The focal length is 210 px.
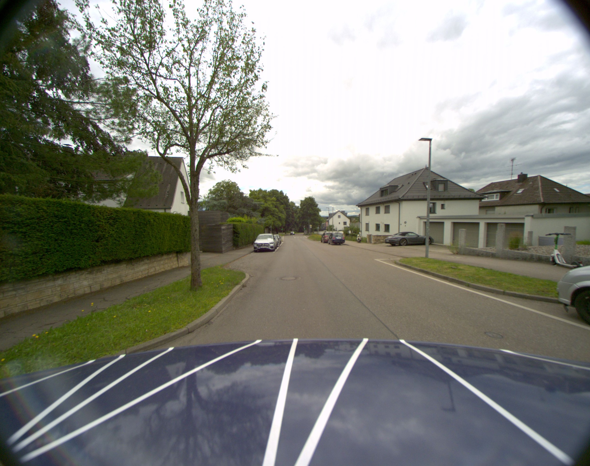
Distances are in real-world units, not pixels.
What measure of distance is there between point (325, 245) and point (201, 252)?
17207 millimetres

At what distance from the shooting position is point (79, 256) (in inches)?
199

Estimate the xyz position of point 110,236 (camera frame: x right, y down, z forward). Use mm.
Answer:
(-5285, 26, 5883)

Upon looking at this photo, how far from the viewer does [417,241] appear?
19446mm

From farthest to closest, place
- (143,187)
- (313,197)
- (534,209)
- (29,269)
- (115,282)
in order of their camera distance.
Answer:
(313,197) > (534,209) > (143,187) > (115,282) > (29,269)

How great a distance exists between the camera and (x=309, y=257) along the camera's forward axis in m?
14.8

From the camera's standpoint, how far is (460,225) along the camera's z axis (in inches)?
710

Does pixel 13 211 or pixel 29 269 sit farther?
pixel 29 269

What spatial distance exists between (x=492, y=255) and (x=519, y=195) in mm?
31200

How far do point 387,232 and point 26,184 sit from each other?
3291cm

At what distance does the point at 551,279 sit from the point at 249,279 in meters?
9.63

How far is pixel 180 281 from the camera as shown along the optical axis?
25.2 feet

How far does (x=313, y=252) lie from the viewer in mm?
18402

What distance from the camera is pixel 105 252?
5.72 meters

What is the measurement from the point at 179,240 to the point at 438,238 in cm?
2198

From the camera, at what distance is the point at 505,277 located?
7050mm

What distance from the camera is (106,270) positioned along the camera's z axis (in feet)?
20.4

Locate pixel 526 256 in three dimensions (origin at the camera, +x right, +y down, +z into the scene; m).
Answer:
(10.50, 0.95, 9.44)

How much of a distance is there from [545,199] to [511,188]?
5.86 metres

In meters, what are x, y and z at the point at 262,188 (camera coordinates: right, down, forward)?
(-12.29, -17.04, 76.28)

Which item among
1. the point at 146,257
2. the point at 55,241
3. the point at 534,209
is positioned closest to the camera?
the point at 55,241

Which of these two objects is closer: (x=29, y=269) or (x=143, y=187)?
(x=29, y=269)

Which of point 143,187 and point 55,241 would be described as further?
point 143,187
